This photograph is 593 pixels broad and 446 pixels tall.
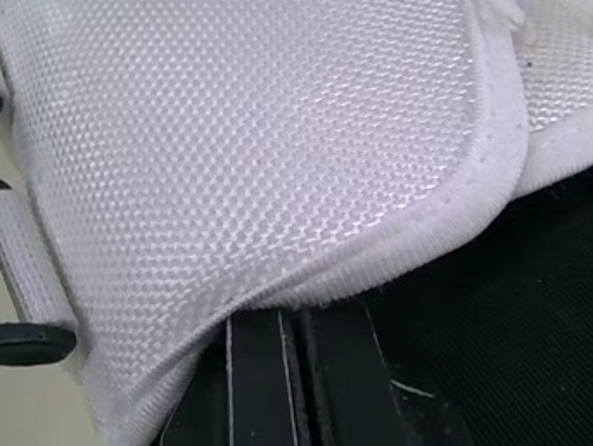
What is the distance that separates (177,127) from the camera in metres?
0.094

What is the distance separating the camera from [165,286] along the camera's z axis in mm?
84

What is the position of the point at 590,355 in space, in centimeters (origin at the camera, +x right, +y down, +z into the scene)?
(4.1, 1.9, 9.6)

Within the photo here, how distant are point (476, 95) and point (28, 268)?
0.065 metres

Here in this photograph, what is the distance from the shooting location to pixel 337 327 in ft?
0.251

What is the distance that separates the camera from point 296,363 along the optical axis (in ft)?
0.235

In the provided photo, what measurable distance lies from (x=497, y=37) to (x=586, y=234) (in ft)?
0.109

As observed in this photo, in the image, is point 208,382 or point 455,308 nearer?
point 208,382

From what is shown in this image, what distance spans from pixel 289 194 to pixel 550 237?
0.150ft

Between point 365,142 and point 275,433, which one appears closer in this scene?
point 275,433

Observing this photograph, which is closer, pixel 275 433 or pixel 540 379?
pixel 275 433

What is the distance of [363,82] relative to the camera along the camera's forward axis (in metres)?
0.091

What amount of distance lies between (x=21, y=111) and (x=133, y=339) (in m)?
0.049

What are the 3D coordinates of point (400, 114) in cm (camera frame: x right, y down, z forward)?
(1.3, -1.4, 8.9)

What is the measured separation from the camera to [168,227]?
0.087m

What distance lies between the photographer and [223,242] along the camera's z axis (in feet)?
0.270

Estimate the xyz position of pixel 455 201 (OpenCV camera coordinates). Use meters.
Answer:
(0.019, -0.003, 0.084)

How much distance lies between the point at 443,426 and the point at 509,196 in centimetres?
3.4

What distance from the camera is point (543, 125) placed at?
94 millimetres

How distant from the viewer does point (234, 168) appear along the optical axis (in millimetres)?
87

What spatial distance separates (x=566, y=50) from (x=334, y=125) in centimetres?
4.0
